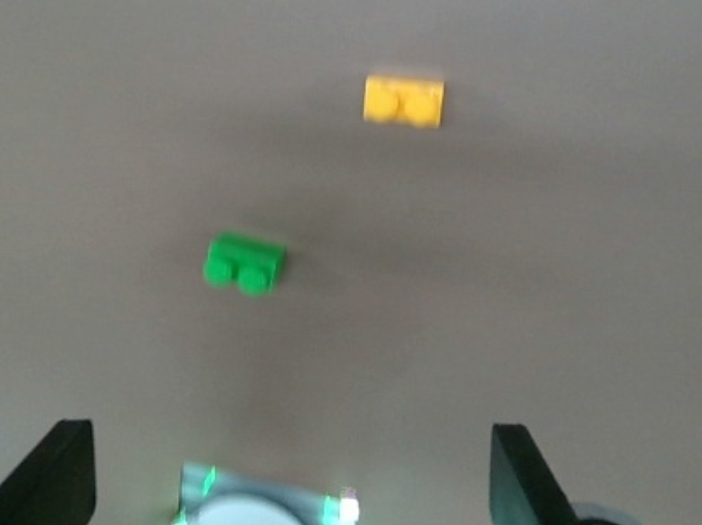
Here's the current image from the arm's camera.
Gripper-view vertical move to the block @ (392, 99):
up
